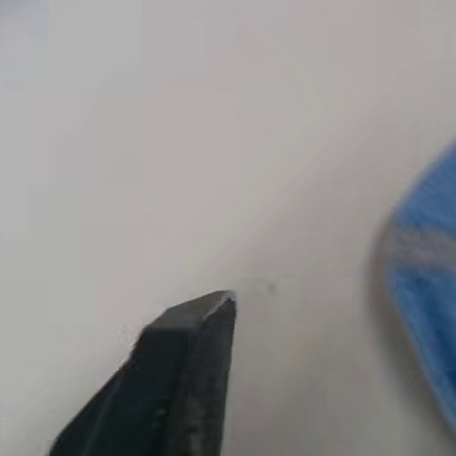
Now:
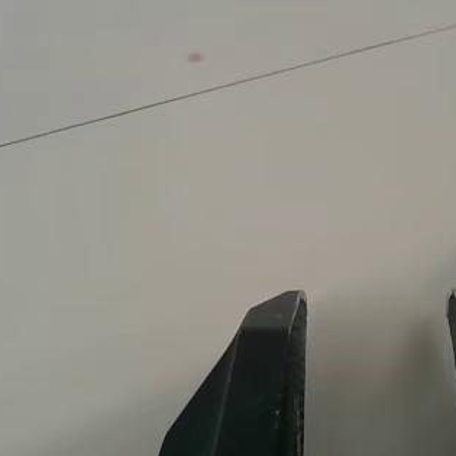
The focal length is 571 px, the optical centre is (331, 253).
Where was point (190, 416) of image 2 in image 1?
on the gripper
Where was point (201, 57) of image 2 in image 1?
out of view
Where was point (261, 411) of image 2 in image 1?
on the gripper
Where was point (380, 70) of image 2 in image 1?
out of view
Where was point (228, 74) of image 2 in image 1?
out of view
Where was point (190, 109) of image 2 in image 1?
out of view
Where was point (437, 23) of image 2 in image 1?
out of view
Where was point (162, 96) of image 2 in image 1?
out of view
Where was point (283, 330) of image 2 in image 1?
on the gripper
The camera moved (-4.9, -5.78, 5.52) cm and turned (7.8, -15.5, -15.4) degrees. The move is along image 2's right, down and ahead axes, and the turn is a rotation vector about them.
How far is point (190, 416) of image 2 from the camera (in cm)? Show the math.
Same point in image 1: it moves with the camera, so can't triangulate
Depth ≈ 6.8 cm
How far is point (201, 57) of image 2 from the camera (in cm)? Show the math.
Same point in image 1: out of view, so can't triangulate
Depth ≈ 16.9 cm
